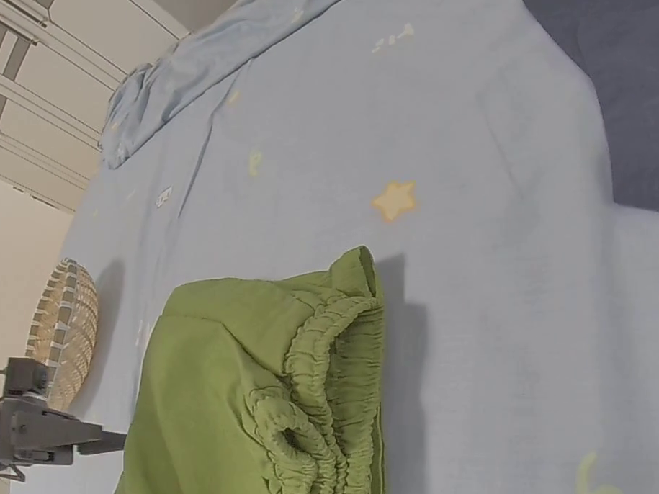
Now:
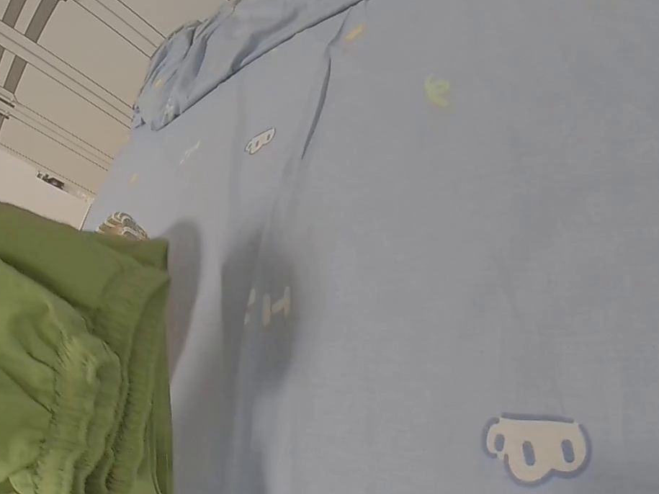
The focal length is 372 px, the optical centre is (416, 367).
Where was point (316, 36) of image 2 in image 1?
[215, 96]
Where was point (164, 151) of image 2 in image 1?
[114, 193]
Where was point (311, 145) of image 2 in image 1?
[185, 206]
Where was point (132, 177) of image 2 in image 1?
[94, 212]
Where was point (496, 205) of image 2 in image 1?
[253, 260]
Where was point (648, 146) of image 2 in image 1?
[347, 200]
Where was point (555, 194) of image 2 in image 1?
[283, 249]
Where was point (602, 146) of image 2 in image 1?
[320, 205]
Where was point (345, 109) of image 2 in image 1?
[208, 175]
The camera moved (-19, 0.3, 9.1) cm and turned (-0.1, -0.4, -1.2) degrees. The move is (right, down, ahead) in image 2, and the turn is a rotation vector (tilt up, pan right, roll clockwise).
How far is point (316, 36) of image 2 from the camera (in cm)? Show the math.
Same point in image 1: (215, 96)
Lens distortion: too large to triangulate
Estimated depth ≈ 42.1 cm
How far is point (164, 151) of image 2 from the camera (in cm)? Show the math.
Same point in image 1: (114, 193)
Lens distortion: too large to triangulate
Estimated depth ≈ 57.6 cm
